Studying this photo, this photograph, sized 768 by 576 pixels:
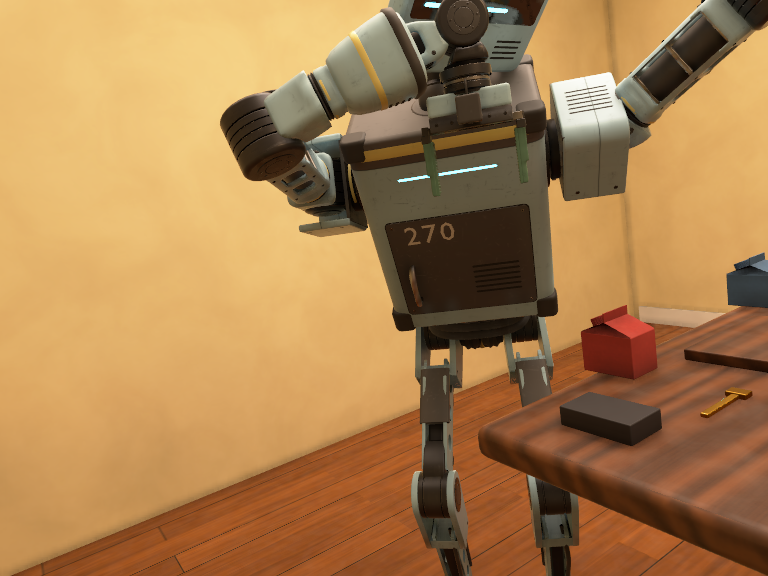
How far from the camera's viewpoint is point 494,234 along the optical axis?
108.1cm

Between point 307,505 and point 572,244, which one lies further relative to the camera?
point 572,244

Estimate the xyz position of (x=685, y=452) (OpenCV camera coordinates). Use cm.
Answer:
(32.3, 17.6, 62.6)

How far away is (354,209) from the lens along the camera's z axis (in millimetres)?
1131

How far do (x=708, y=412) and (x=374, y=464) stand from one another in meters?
1.792

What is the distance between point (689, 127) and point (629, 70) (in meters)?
0.511

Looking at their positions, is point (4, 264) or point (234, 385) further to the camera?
point (234, 385)

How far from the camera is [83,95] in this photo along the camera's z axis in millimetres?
1999

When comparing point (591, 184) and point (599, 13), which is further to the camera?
point (599, 13)

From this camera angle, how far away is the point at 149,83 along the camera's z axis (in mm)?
2112

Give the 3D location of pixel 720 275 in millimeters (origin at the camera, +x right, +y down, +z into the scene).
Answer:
(1882, -70, 3272)

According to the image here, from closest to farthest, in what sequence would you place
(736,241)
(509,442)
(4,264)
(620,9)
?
(509,442)
(4,264)
(736,241)
(620,9)

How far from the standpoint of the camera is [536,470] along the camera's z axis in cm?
69.0

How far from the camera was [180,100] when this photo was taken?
2.174m

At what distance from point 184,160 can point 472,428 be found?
1608 mm

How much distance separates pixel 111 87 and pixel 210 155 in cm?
39.9

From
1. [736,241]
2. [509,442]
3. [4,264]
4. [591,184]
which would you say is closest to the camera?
[509,442]

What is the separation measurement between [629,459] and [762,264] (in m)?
0.698

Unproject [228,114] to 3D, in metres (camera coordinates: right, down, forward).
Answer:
(-0.210, -0.235, 0.791)

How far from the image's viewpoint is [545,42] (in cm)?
320.9

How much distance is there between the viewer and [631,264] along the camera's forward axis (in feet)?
12.209

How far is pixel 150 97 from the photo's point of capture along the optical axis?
2.116 meters

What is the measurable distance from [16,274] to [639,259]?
330.9 centimetres
